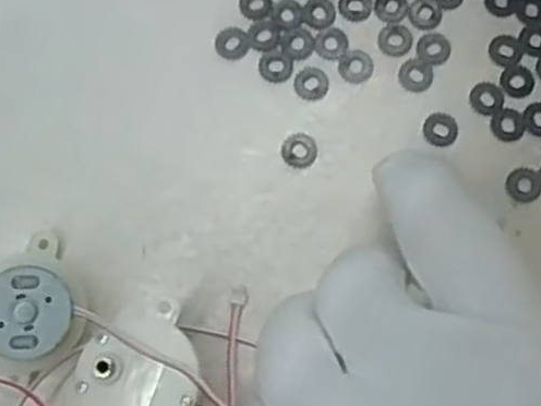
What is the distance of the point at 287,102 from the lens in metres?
0.258

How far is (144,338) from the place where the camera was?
22.4 centimetres

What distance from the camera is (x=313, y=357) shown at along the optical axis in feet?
0.666

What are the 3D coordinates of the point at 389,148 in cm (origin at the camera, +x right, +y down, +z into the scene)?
(3.7, -1.7, 25.5)

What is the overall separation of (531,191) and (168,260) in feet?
0.366

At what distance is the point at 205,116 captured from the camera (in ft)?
0.851

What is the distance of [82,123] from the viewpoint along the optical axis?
26.0 centimetres

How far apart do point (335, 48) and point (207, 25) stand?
41 millimetres

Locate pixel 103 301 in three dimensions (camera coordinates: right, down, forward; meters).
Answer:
(-0.049, 0.029, 0.249)

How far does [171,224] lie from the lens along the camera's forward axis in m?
0.254

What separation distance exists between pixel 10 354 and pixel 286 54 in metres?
0.118

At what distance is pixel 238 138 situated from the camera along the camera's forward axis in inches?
10.16

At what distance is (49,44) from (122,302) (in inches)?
3.37

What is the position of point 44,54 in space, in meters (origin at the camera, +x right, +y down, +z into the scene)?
(-0.072, -0.047, 0.264)

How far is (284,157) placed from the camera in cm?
25.5

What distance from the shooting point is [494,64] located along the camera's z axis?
10.11 inches

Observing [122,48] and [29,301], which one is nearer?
[29,301]

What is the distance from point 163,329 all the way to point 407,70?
10.9 cm

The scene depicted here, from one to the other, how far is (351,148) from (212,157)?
0.043 meters

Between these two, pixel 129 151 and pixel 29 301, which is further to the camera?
pixel 129 151
